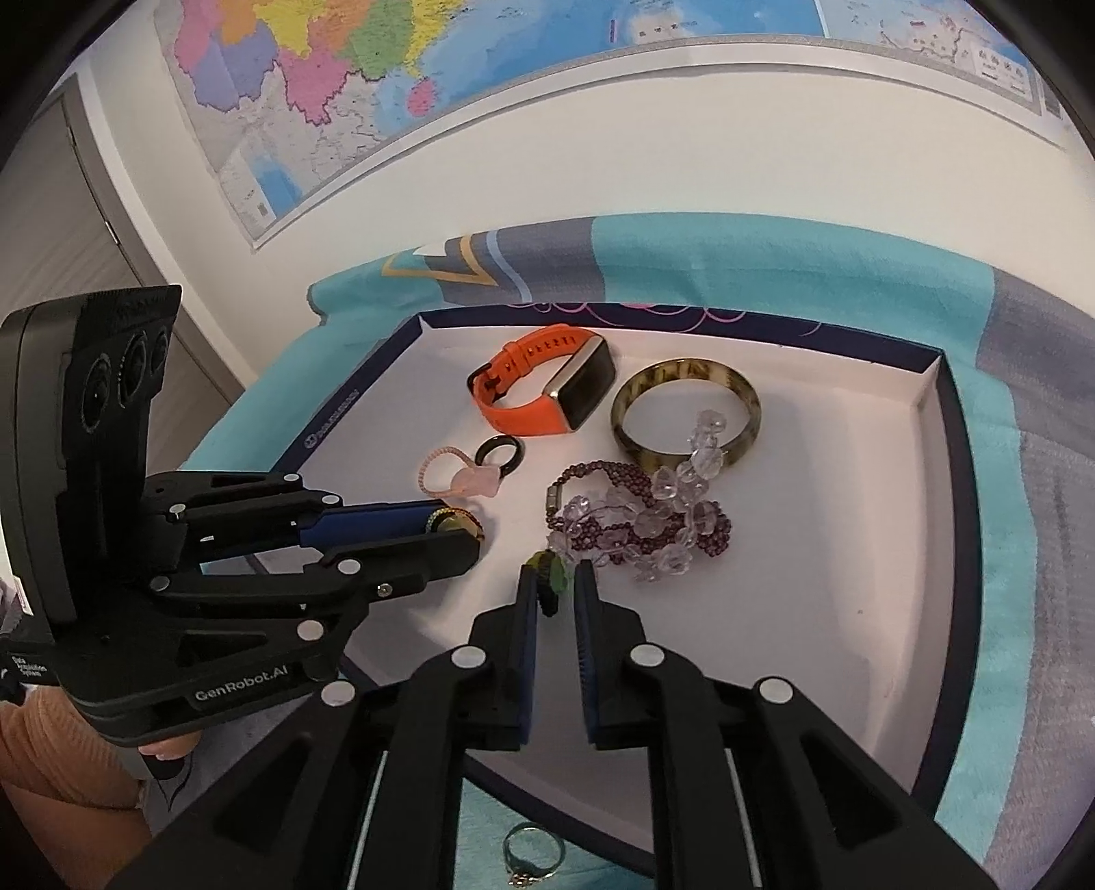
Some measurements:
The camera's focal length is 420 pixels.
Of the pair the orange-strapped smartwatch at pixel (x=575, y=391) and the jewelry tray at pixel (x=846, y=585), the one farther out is the orange-strapped smartwatch.
